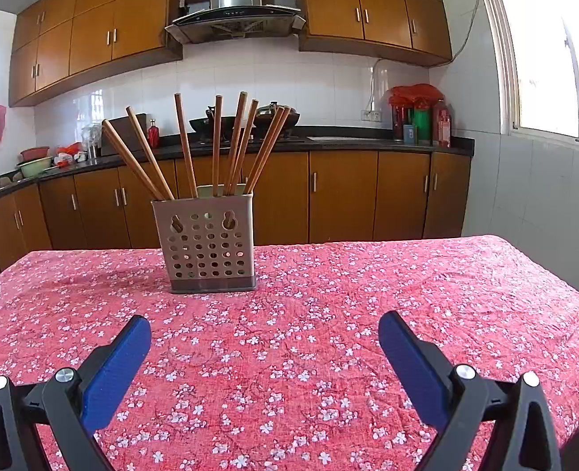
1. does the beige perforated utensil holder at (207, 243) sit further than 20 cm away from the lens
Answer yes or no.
Yes
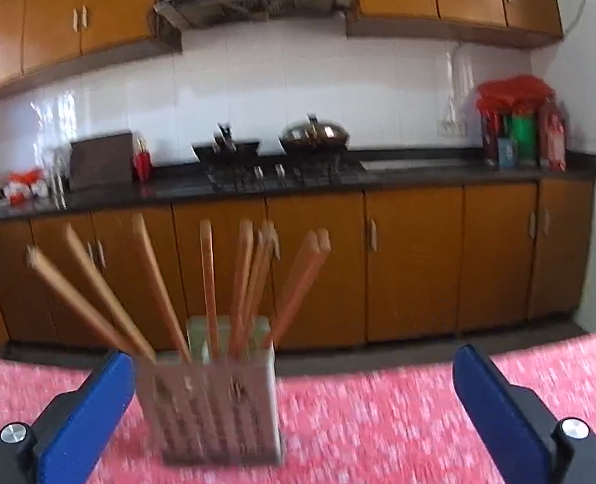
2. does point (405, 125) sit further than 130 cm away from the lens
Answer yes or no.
Yes
